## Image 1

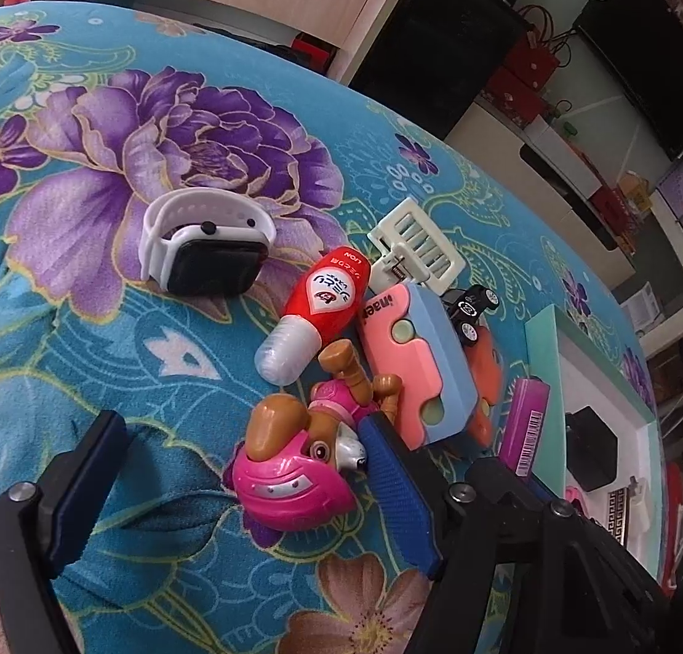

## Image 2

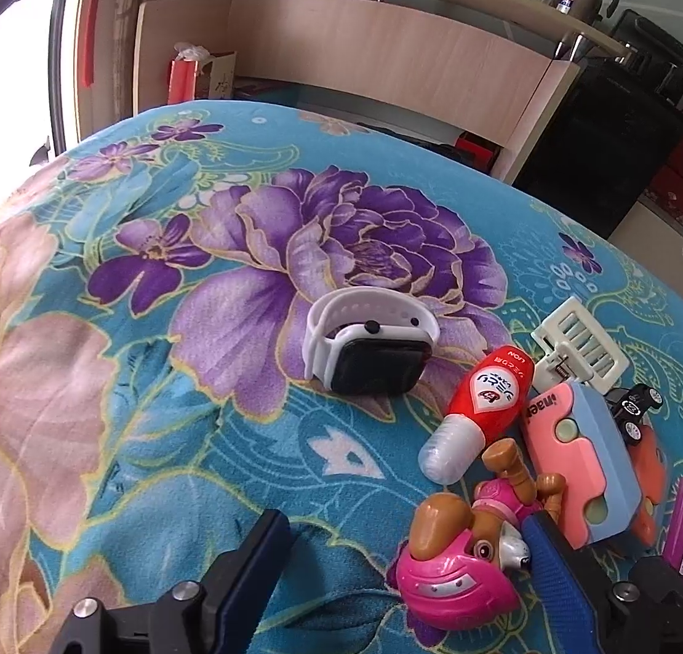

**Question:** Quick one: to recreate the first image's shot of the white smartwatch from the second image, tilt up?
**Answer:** no

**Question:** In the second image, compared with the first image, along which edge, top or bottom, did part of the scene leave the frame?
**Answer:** bottom

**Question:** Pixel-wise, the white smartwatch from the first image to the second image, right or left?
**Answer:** right

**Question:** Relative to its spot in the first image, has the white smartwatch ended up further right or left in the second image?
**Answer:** right

